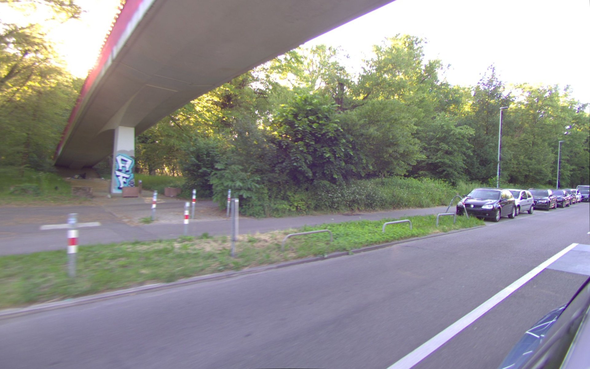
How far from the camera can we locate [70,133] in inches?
874

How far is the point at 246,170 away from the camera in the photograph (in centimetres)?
1215

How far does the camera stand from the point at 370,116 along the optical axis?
13880 millimetres

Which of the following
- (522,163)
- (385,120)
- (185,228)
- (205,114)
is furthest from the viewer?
(522,163)

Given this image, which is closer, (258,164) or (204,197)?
(258,164)

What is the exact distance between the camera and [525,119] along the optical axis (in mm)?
39116

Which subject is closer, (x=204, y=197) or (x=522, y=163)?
(x=204, y=197)

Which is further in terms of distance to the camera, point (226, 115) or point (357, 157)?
point (226, 115)

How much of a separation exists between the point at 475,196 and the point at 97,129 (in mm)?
23077

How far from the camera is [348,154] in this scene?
1348 centimetres

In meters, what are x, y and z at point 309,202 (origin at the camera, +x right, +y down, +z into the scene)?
(0.75, 0.85, 12.53)

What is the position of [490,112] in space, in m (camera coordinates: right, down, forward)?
(22.73, -7.56, 34.80)

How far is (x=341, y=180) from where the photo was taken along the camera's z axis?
12.9 metres

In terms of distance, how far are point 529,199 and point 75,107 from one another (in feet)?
95.4

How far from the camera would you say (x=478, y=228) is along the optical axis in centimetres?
1139

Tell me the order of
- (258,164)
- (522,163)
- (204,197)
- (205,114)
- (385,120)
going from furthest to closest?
1. (522,163)
2. (205,114)
3. (204,197)
4. (385,120)
5. (258,164)

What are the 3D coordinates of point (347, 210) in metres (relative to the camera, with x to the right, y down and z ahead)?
(2.56, 1.30, 13.88)

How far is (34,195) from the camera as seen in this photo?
1330 cm

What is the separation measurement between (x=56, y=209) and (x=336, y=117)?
35.7ft

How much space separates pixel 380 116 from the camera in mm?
13688

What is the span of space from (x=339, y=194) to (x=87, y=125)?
17240 millimetres

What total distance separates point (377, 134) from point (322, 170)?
2.83m

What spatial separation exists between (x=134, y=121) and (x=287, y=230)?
13274 millimetres
